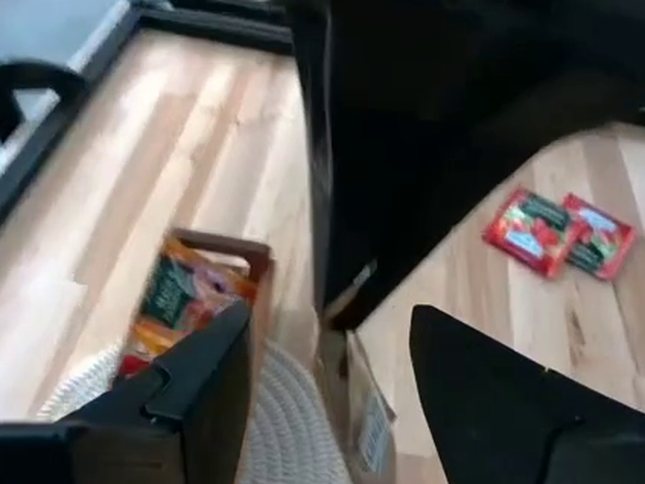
> How wide should I open the fingers to get around the red sachet located at (533, 230)?
1) 31 mm
2) 66 mm
2
> What depth does the camera see the red sachet located at (533, 230) at?
1) 431 mm
2) 151 mm
3) 255 mm
4) 89 mm
1
